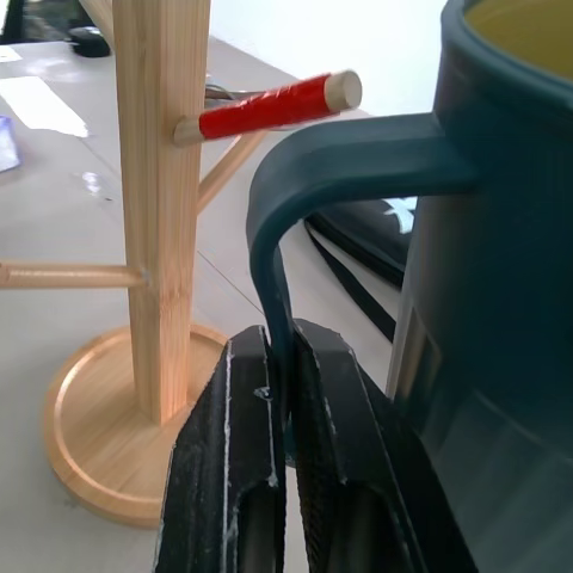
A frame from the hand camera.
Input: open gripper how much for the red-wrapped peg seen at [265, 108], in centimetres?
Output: My estimate is 1.1 centimetres.
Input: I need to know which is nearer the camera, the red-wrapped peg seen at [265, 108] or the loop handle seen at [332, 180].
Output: The loop handle sits closer.
